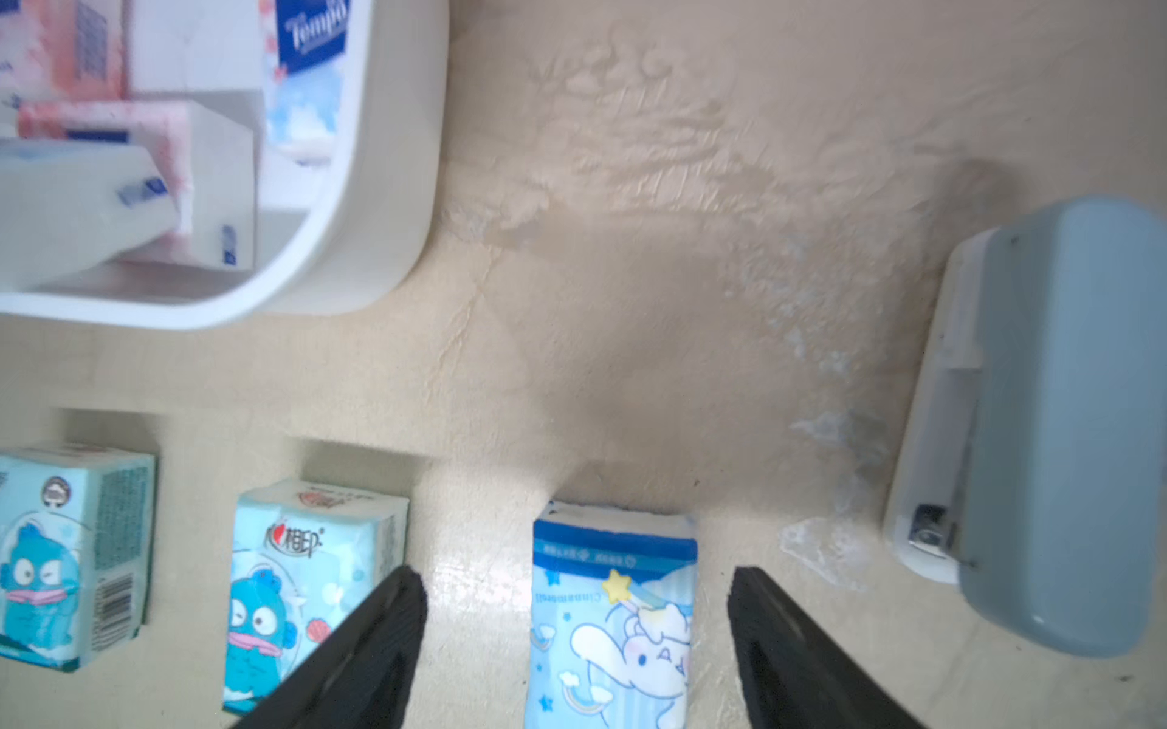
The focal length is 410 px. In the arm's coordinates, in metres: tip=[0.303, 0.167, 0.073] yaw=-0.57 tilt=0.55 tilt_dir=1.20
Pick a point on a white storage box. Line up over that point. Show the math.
White storage box: pixel (342, 221)
Spot straight below the gripper: (592, 541)
Error right in the image ~ -0.061 m
Error up in the image ~ 0.084 m
Image right, in the arm's axes = (cos(yaw), sin(yaw)) = (cos(-0.57), sin(-0.57)) = (0.842, -0.540)
Image up, in the arm's axes = (-sin(yaw), cos(yaw)) = (0.540, 0.842)
Move = error right * image right + error up * image up = -0.061 * (0.842, -0.540) + 0.084 * (0.540, 0.842) = (-0.006, 0.104) m
New position = tip + move = (0.303, 0.167) + (-0.006, 0.104) = (0.297, 0.271) m
Length of the move = sqrt((-0.006)**2 + 0.104**2) = 0.104 m
Lined up already (within 0.02 m)? 0.104 >= 0.02, so no
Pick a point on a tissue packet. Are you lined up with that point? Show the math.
Tissue packet: pixel (613, 581)
Spot straight below the gripper: (592, 541)
Error right in the image ~ 0.006 m
Error up in the image ~ -0.010 m
Image right, in the arm's axes = (cos(yaw), sin(yaw)) = (cos(-0.57), sin(-0.57)) = (0.842, -0.540)
Image up, in the arm's axes = (-sin(yaw), cos(yaw)) = (0.540, 0.842)
Move = error right * image right + error up * image up = 0.006 * (0.842, -0.540) + (-0.010) * (0.540, 0.842) = (0.000, -0.012) m
New position = tip + move = (0.303, 0.167) + (0.000, -0.012) = (0.303, 0.155) m
Length of the move = sqrt(0.000**2 + (-0.012)**2) = 0.012 m
Lined up (within 0.02 m)? 0.012 < 0.02, so yes
